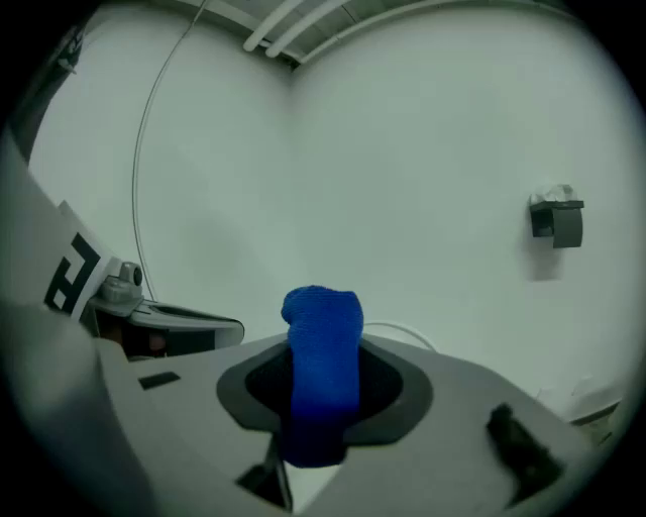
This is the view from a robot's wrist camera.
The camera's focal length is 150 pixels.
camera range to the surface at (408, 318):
52.4 centimetres
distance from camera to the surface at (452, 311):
42.1 centimetres
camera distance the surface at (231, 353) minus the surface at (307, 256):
-77.3 centimetres
